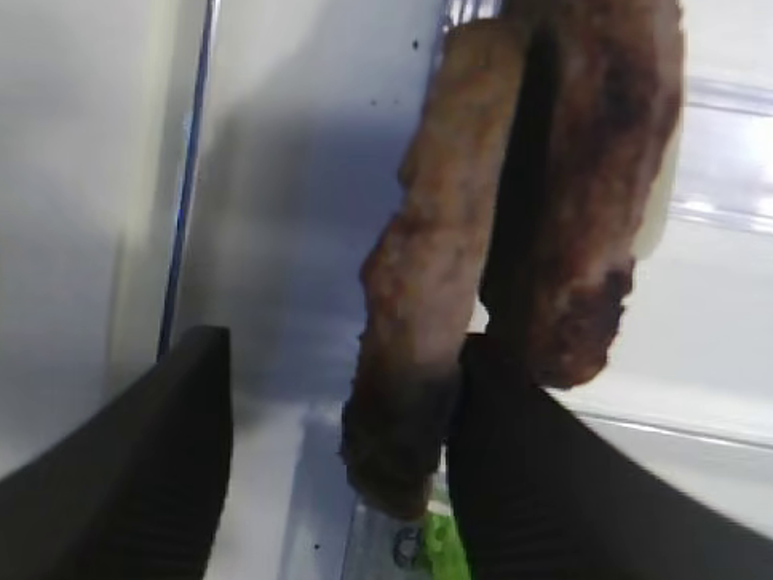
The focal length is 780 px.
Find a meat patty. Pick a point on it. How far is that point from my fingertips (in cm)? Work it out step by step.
Where the fingertips would meet: at (348, 370), depth: about 12.2 cm
Meat patty: at (422, 267), depth: about 10.7 cm
Ahead = object depth - fingertip depth = 10.7 - 12.2 = -1.5 cm
Right of the fingertips: about 1.0 cm
Down from the fingertips: about -1.7 cm
Distance = sqrt(ahead^2 + right^2 + down^2) = sqrt((-1.5)^2 + 1.0^2 + (-1.7)^2) = 2.5 cm
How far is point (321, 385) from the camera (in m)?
0.211
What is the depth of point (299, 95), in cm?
19.9
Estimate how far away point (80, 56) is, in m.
0.198
